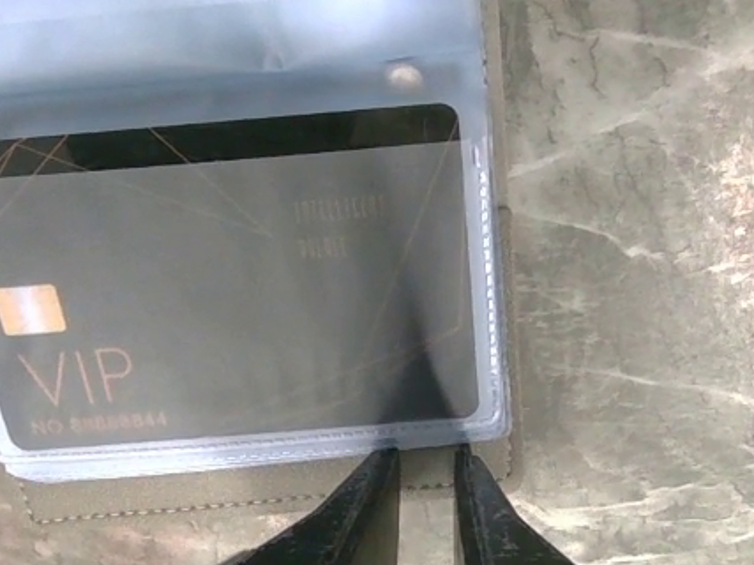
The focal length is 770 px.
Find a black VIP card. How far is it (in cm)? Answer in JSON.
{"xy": [212, 269], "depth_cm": 12.4}
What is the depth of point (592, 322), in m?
0.14
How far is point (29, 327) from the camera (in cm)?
12.8
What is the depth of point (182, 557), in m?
0.17
